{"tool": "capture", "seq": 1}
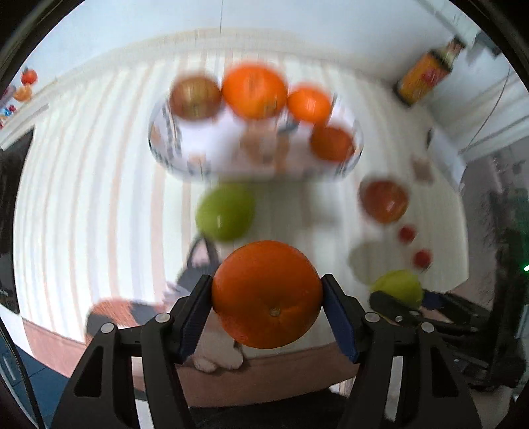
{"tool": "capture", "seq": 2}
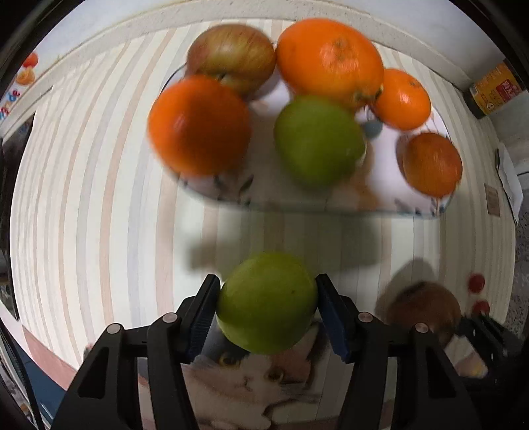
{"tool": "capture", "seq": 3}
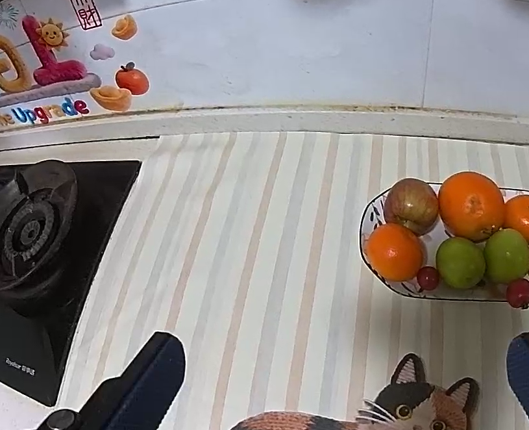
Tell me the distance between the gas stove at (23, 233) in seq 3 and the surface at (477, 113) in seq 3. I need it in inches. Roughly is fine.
The actual distance between the gas stove at (23, 233) in seq 3 and the surface at (477, 113) in seq 3 is close to 28 in.

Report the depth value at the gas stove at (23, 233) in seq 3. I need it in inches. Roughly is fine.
Looking through the camera, the gas stove at (23, 233) in seq 3 is about 22 in away.

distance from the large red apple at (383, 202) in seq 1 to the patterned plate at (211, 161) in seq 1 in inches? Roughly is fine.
The large red apple at (383, 202) in seq 1 and the patterned plate at (211, 161) in seq 1 are 8 in apart.

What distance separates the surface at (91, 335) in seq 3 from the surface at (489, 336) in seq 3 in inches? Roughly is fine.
A string stretched from the surface at (91, 335) in seq 3 to the surface at (489, 336) in seq 3 would measure 19 in.

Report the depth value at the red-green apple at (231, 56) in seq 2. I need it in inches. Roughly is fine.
The photo places the red-green apple at (231, 56) in seq 2 at a depth of 3 in.

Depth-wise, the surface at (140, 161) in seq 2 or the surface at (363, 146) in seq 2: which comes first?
Out of the surface at (140, 161) in seq 2 and the surface at (363, 146) in seq 2, closest to the camera is the surface at (363, 146) in seq 2.

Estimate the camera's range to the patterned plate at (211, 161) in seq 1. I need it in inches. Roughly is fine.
The camera sees the patterned plate at (211, 161) in seq 1 at a depth of 9 in.

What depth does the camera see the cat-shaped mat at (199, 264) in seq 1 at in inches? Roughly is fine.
The camera's distance to the cat-shaped mat at (199, 264) in seq 1 comes out to 8 in.

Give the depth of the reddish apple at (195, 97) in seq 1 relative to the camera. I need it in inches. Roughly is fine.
In camera coordinates, the reddish apple at (195, 97) in seq 1 has a depth of 7 in.

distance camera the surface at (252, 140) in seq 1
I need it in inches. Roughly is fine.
The camera is separated from the surface at (252, 140) in seq 1 by 9 in.

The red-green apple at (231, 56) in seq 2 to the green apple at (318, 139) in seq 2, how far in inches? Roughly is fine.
The red-green apple at (231, 56) in seq 2 and the green apple at (318, 139) in seq 2 are 3 in apart.

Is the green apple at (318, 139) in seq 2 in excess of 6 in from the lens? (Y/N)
N

